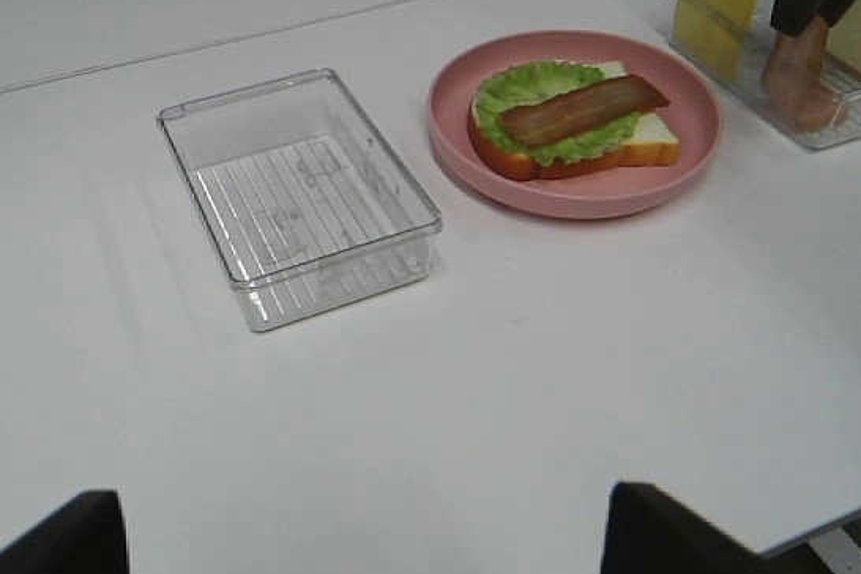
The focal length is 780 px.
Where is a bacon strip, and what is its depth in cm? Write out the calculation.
Location: (584, 109)
Opposite edges: (506, 132), (652, 88)
Apparent size = √((652 - 506)² + (132 - 88)²) = 152 px
True size ≈ 11.6 cm
Distance = focal length · true size / apparent size = 780 · 11.6 / 152 = 59.5 cm
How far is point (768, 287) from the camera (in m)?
0.486
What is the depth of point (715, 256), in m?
0.506
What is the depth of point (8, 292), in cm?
50.1
